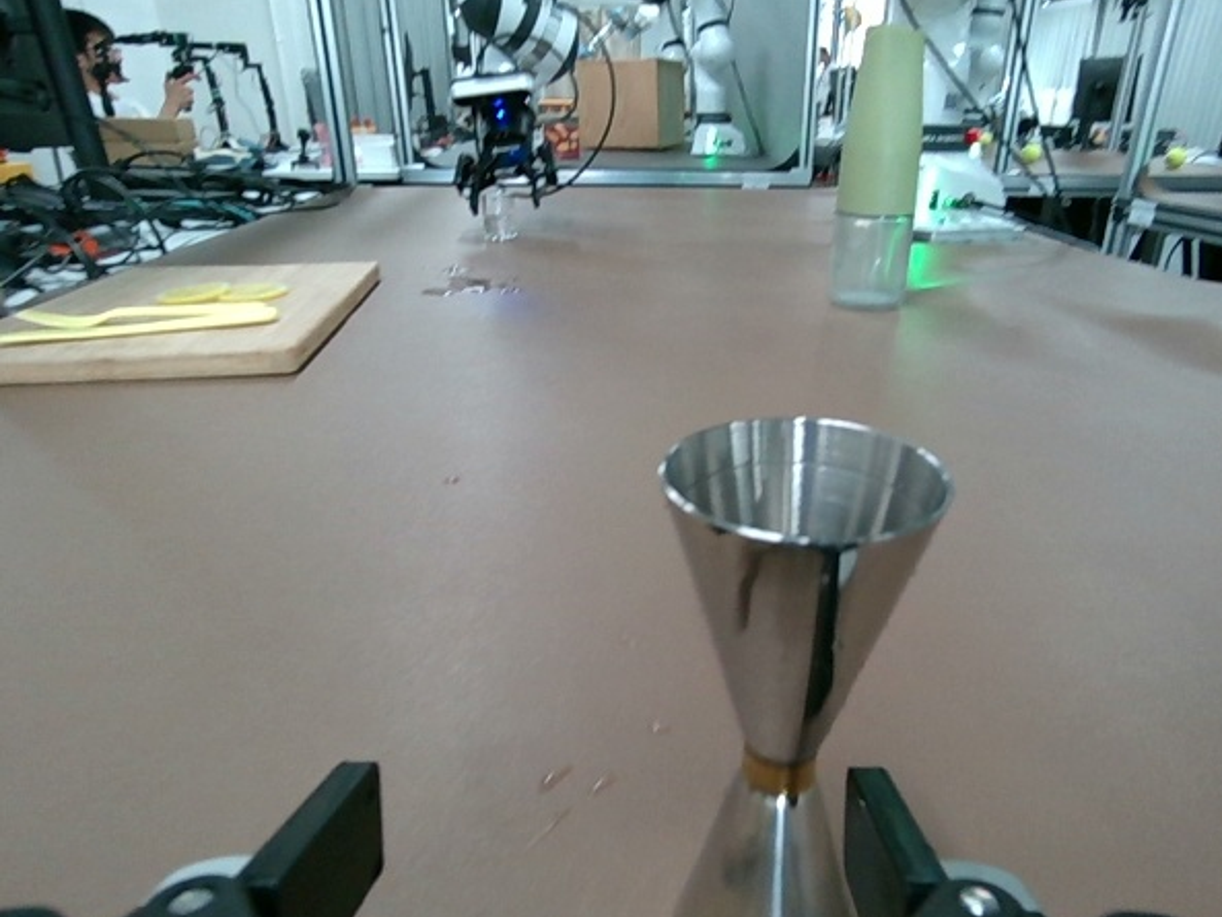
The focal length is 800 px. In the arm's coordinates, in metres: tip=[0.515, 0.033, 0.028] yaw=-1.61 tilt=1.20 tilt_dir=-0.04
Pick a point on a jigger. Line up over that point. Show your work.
Jigger: pixel (804, 516)
Where the gripper would land: (624, 909)
Offset right in the picture ≈ 0.037 m
Offset up in the picture ≈ 0.014 m
Picture right, in the arm's axes = (cos(yaw), sin(yaw)) = (cos(-1.61), sin(-1.61)) = (-0.039, -0.999)
Picture up, in the arm's axes = (-sin(yaw), cos(yaw)) = (0.999, -0.039)
Move = offset right × picture right + offset up × picture up = 0.037 × (-0.039, -0.999) + 0.014 × (0.999, -0.039) = (0.013, -0.038) m
New position = tip + move = (0.515, 0.033) + (0.013, -0.038) = (0.528, -0.005) m
Distance to move = √(0.013² + (-0.038)²) = 0.040 m
Lined up before moving (within 0.02 m)? 0.040 ≥ 0.02, so no
